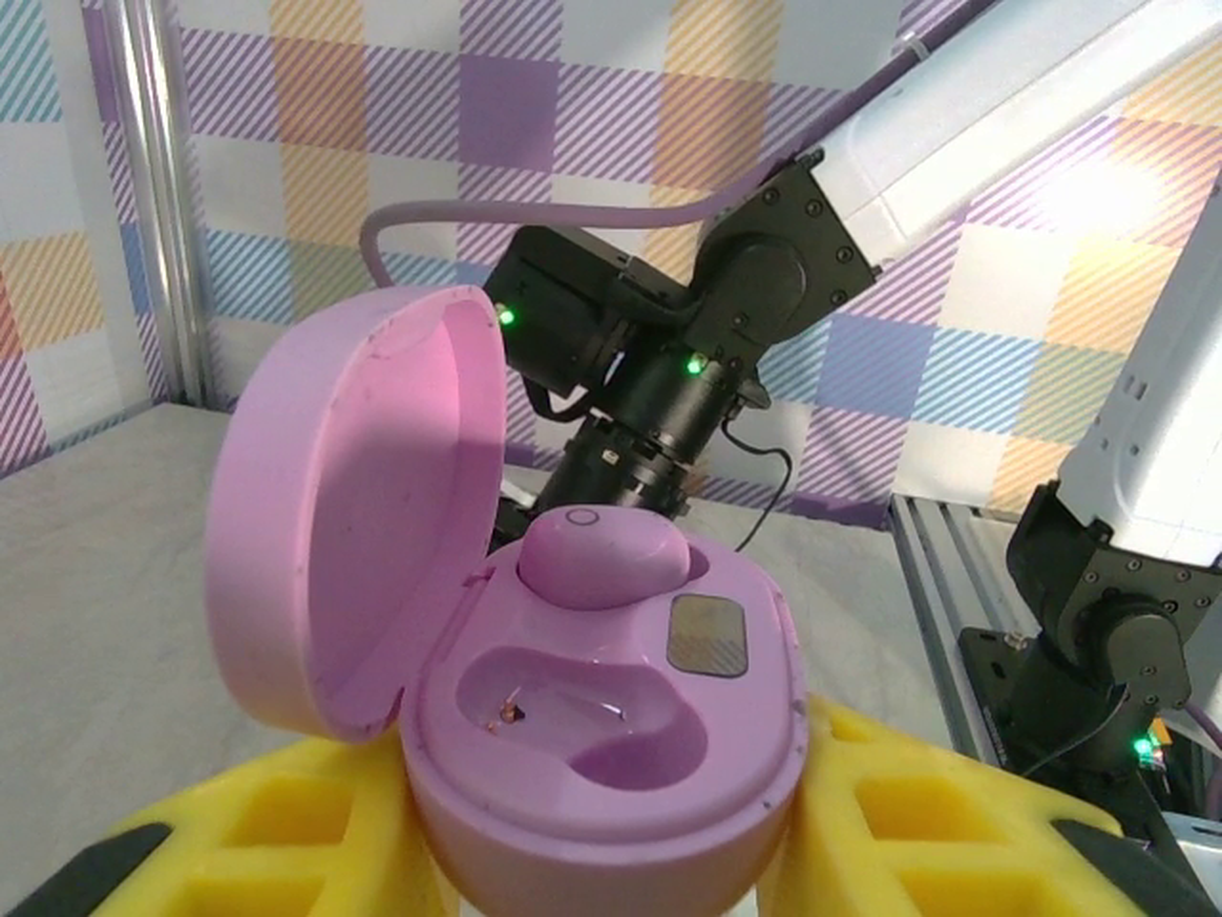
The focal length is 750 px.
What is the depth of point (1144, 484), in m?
0.329
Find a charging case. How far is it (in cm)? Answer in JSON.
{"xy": [592, 686], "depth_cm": 7.5}
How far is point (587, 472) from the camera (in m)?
0.342
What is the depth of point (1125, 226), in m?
0.594
